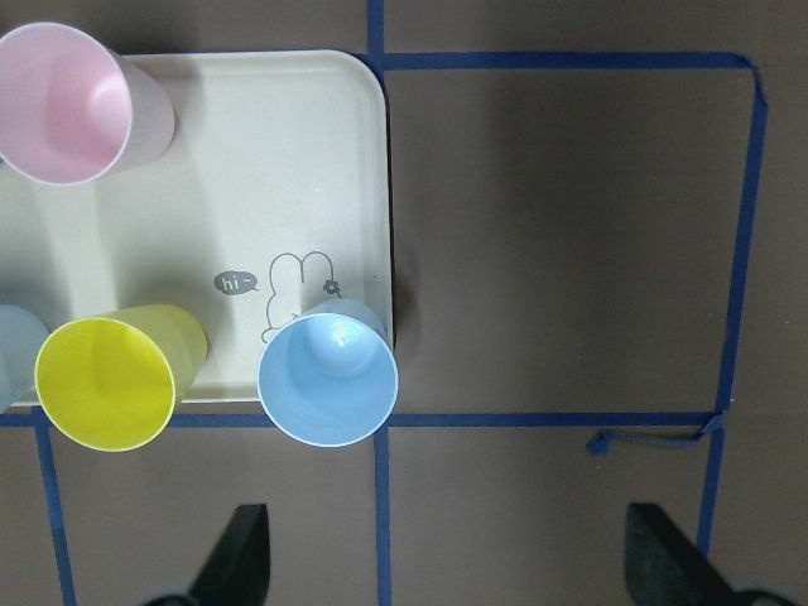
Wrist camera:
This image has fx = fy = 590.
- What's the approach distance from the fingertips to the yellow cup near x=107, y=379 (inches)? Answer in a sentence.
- Measured along the approach axis, the fingertips are short of the yellow cup near x=107, y=379 by 7.8 in.
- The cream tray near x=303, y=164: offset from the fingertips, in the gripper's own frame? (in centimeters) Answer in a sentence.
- The hand-frame displacement from the fingertips to the cream tray near x=303, y=164 is 8.0 cm to the left, 12.2 cm up and 22.5 cm forward.
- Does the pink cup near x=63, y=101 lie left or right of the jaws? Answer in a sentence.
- Relative to my fingers, the pink cup near x=63, y=101 is on my left.
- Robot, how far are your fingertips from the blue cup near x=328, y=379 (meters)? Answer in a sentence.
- The blue cup near x=328, y=379 is located 0.241 m from the end effector's fingertips.
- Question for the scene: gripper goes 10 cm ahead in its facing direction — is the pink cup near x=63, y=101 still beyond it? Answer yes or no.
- Yes.
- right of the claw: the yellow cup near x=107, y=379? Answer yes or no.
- No.
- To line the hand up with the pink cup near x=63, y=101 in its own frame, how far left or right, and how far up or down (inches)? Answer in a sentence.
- To line the gripper up with the pink cup near x=63, y=101 in its own frame, it should move 8.3 in to the left and 6.0 in up.
